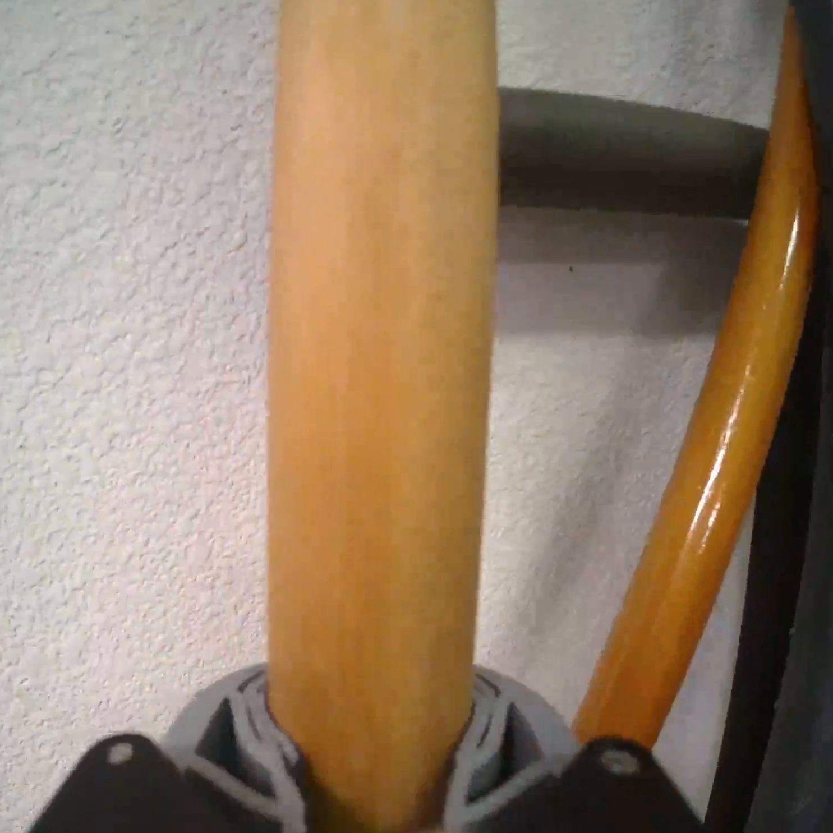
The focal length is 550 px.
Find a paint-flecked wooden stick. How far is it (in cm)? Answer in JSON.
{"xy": [385, 132], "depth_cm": 7.1}
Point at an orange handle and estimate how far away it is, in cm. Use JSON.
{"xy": [679, 572], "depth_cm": 13.6}
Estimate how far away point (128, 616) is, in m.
0.195
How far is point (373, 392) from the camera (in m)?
0.074
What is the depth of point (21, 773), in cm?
20.1
